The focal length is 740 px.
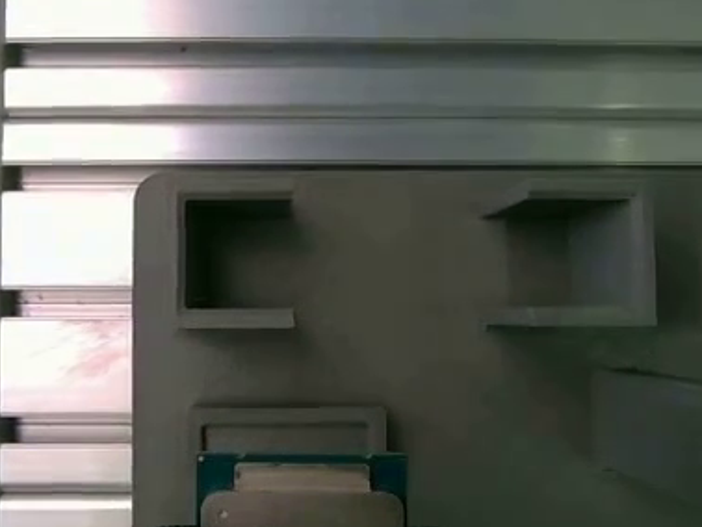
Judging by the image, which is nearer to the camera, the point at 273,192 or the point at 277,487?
the point at 277,487

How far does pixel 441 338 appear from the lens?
0.23 meters

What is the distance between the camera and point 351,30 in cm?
24.1

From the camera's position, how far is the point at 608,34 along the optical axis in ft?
0.83

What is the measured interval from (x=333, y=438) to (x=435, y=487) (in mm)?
39

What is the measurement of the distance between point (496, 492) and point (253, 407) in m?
0.08

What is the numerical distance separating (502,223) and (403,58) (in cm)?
6.2

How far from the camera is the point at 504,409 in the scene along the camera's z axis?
23.4 centimetres

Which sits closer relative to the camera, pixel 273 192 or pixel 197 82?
pixel 273 192

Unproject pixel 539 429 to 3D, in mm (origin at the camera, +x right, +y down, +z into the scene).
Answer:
(57, 51, 235)

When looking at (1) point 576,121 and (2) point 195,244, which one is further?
(1) point 576,121

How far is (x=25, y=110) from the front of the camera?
8.92 inches

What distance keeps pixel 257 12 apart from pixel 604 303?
0.14 metres

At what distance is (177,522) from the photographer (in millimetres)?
217

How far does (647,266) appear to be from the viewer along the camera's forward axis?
0.656 ft

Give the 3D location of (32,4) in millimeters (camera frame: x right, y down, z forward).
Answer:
(-103, -84, 228)

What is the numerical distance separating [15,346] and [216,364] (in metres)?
0.06

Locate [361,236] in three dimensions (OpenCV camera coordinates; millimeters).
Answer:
(3, -8, 232)

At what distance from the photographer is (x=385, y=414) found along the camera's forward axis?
217mm

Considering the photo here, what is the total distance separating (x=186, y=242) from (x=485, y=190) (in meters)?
0.10

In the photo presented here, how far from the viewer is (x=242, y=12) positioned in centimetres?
23.7

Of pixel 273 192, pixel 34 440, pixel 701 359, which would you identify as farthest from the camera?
pixel 701 359

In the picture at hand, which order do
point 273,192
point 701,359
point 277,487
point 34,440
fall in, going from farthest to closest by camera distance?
point 701,359 > point 34,440 > point 273,192 > point 277,487
